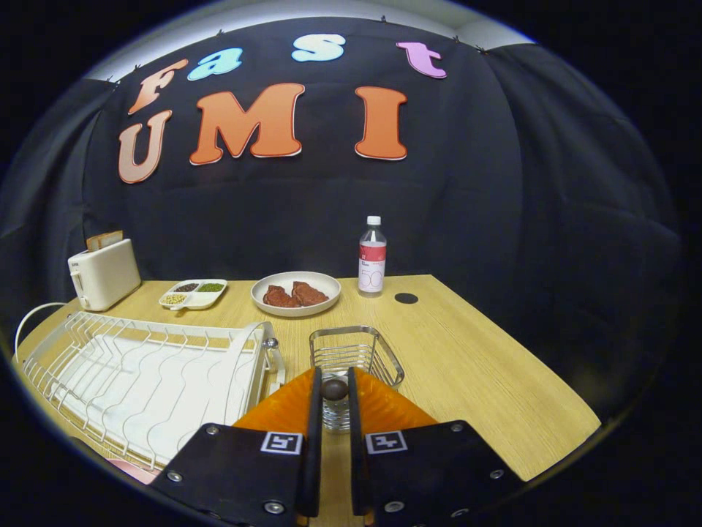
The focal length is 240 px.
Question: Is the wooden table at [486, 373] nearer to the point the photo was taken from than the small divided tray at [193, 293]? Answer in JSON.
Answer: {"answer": true}

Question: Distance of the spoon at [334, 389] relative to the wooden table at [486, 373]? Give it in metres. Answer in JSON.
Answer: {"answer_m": 0.240}

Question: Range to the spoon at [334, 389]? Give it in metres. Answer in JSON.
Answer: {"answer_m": 0.120}

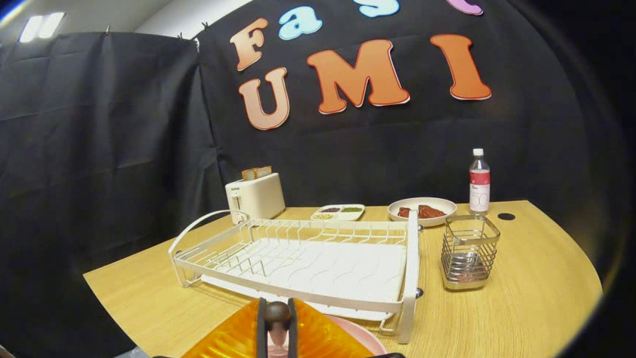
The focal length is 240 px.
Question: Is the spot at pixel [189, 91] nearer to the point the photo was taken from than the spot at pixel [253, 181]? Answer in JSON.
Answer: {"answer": false}

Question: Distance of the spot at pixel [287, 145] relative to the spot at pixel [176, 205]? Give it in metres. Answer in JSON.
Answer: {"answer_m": 0.631}

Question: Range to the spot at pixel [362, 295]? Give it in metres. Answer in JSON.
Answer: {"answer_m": 0.296}

